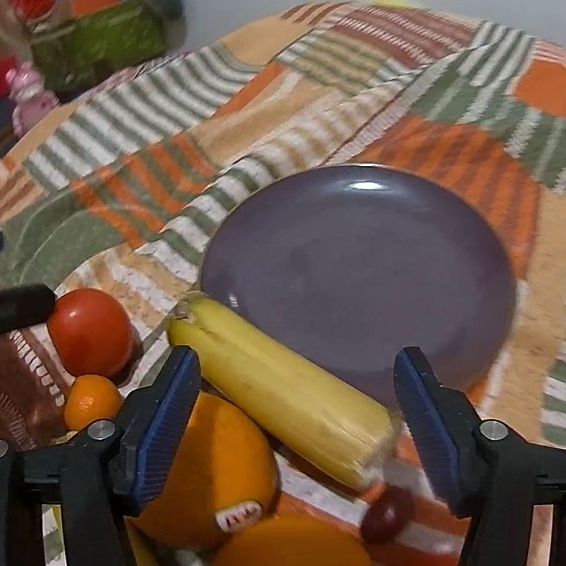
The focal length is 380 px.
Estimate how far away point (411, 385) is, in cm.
9.8
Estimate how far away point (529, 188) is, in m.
0.292
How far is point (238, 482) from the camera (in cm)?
12.0
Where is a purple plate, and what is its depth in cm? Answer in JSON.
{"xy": [368, 273], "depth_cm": 23.5}
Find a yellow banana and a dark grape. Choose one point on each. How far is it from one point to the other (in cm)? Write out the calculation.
Yellow banana: at (281, 384), depth ≈ 13.7 cm
Dark grape: at (390, 514), depth ≈ 12.8 cm
Difference in the image plane ≈ 7.2 cm
Depth difference = 13.7 - 12.8 = 0.9 cm
Straight-line distance = sqrt(difference in the image plane^2 + depth difference^2) = sqrt(7.2^2 + 0.9^2) = 7.3 cm
